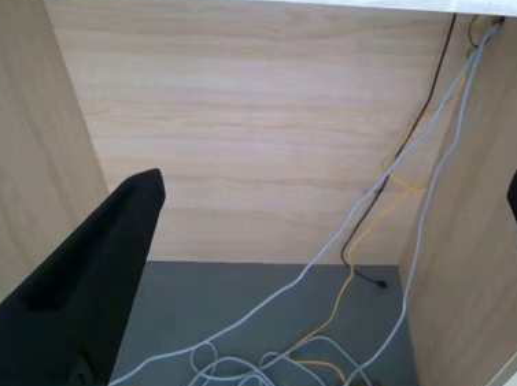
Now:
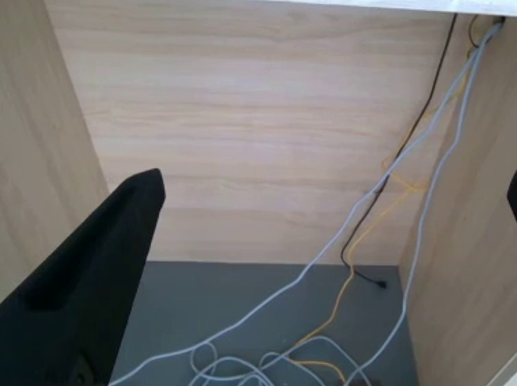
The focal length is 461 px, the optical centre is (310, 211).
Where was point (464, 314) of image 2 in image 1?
[464, 314]
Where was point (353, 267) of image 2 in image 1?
[353, 267]
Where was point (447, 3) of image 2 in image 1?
[446, 3]
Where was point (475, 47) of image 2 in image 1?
[474, 47]
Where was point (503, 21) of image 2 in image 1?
[503, 21]
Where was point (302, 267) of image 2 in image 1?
[302, 267]
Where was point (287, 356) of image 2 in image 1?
[287, 356]
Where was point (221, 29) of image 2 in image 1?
[221, 29]
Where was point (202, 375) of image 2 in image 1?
[202, 375]
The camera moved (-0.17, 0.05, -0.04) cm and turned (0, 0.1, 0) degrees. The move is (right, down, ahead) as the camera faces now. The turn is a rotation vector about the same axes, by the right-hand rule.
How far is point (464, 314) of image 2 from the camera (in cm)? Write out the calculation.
Same point in image 1: (464, 314)
Lens distortion: small
Corrected for the turn = (464, 314) rotated by (0, -0.1, 0) degrees = (463, 314)
Disparity in x = 463 - 464 = -1 px, too small to triangulate
Depth ≈ 92.8 cm
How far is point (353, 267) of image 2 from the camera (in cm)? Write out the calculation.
Same point in image 1: (353, 267)
Lens distortion: small
Corrected for the turn = (353, 267) rotated by (0, -0.1, 0) degrees = (352, 267)
Disparity in x = 352 - 353 = -1 px, too small to triangulate
Depth ≈ 135.5 cm
